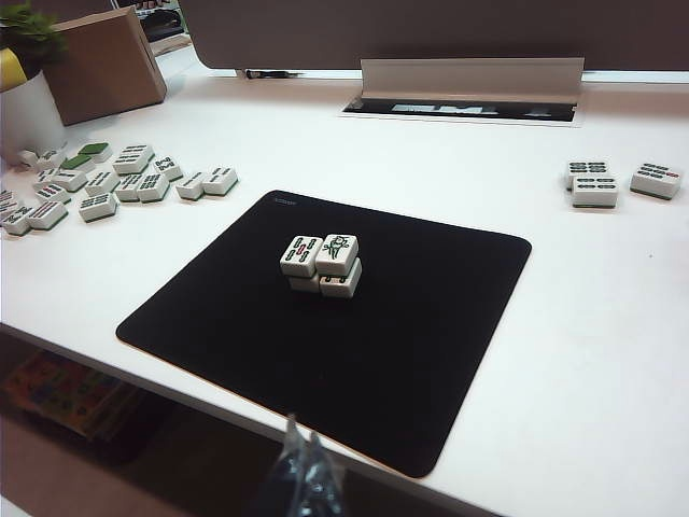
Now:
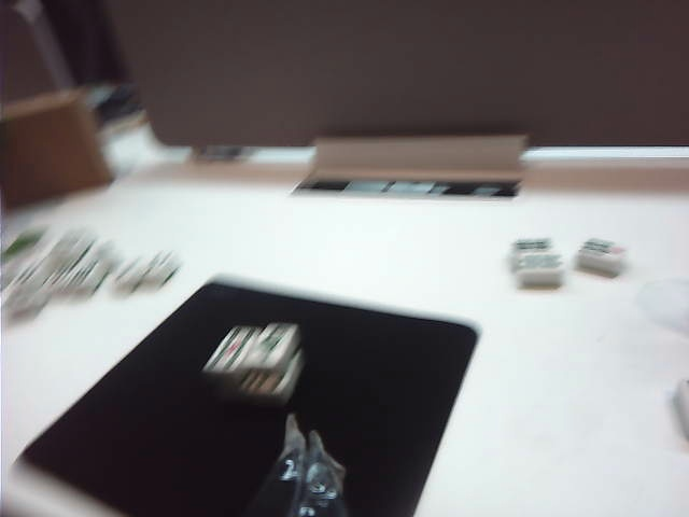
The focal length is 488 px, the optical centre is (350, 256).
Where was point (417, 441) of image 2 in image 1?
[471, 335]
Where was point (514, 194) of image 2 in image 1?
[567, 117]
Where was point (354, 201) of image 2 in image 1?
[405, 122]
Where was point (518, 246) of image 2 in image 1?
[571, 168]
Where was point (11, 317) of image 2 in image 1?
[84, 221]
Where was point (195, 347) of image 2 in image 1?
[261, 251]
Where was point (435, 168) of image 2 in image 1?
[487, 90]
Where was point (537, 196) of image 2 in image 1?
[592, 120]
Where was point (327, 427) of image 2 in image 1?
[387, 320]
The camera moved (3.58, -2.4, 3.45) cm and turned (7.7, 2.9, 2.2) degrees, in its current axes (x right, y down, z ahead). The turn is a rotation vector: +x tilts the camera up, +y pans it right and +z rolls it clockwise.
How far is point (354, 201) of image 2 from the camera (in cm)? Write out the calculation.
In image 1: (405, 122)
Lens distortion: small
Corrected for the turn = (405, 122) rotated by (-7.7, -2.9, -2.2) degrees = (375, 189)
Disparity in x = 375 - 354 = 21 px
Pixels from centre = 375 - 350 = 25 px
Depth = (focal length * move right - pixels from centre * move ahead) / disparity = (488 * 3.58 - 25 * 3.45) / 21 = (1747.04 - 86.25) / 21 = 1660.79 / 21 = 79.1 cm
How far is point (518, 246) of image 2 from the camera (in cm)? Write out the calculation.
In image 1: (571, 168)
Lens distortion: small
Corrected for the turn = (571, 168) rotated by (-7.7, -2.9, -2.2) degrees = (537, 228)
Disparity in x = 537 - 518 = 19 px
Pixels from centre = 537 - 350 = 187 px
Depth = (focal length * move right - pixels from centre * move ahead) / disparity = (488 * 3.58 - 187 * 3.45) / 19 = (1747.04 - 645.15) / 19 = 1101.89 / 19 = 58.0 cm
